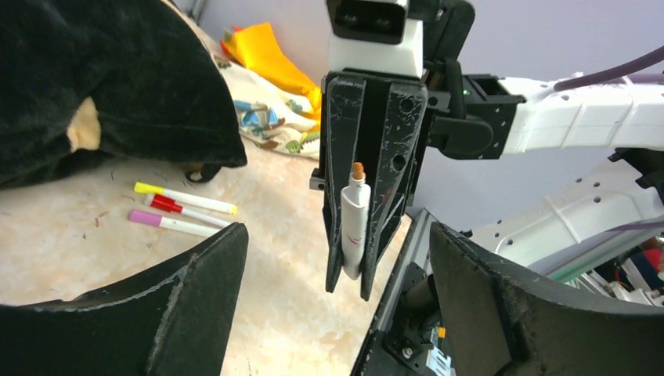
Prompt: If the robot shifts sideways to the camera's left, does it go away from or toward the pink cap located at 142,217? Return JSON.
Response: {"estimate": "toward"}

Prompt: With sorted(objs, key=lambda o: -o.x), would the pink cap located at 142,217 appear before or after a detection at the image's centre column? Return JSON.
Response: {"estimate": "after"}

